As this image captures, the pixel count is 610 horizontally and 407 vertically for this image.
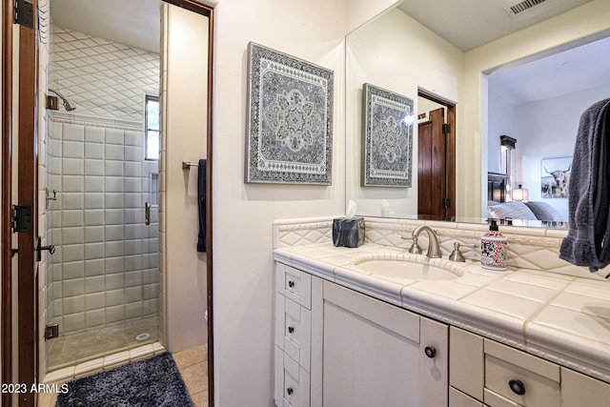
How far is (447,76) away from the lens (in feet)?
4.06

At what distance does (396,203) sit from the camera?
1.51 meters

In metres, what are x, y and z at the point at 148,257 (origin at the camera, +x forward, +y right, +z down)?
(2.40, -1.44, 0.50)

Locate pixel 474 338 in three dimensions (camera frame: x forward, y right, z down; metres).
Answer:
(0.58, 0.38, 0.30)

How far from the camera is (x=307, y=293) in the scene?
1.08m

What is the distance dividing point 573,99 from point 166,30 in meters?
2.21

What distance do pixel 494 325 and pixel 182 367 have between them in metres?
1.87

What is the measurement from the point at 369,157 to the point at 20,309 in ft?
5.53

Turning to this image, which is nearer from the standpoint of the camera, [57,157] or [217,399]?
[217,399]

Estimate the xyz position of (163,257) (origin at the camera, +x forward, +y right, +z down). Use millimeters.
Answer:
(1824, -983, 377)

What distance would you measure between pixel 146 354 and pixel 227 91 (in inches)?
71.8

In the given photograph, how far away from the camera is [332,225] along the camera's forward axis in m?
1.49

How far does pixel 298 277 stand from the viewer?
1.14 metres

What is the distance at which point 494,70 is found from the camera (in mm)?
1091

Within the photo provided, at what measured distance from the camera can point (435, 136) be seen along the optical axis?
1317 mm

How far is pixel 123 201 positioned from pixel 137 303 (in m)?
0.92

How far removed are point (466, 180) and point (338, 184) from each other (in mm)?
662

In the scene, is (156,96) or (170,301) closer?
(170,301)

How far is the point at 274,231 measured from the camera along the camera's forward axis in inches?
51.2

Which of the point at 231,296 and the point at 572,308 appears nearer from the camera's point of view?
the point at 572,308

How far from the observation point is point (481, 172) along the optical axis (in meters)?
1.12

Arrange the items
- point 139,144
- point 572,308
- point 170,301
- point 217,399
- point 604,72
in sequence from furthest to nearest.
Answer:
point 139,144
point 170,301
point 217,399
point 604,72
point 572,308

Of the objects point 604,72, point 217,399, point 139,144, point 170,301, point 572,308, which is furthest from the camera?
point 139,144
